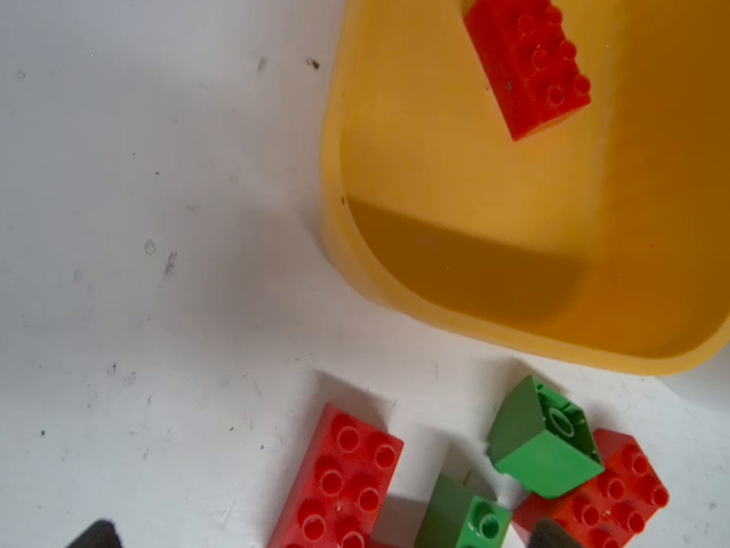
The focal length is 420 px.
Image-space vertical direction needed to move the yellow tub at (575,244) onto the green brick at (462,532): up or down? down
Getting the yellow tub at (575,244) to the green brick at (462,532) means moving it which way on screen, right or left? left
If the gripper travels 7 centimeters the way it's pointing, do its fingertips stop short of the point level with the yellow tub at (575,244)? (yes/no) yes
